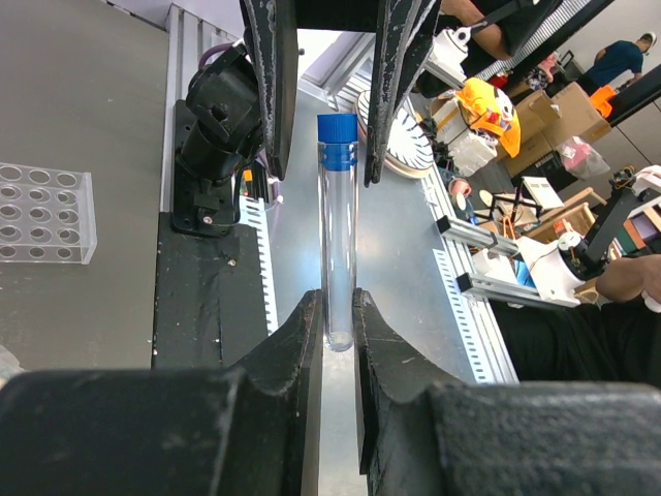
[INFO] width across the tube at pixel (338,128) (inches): 0.4
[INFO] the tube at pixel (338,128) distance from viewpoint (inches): 4.7
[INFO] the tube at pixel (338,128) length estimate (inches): 3.2
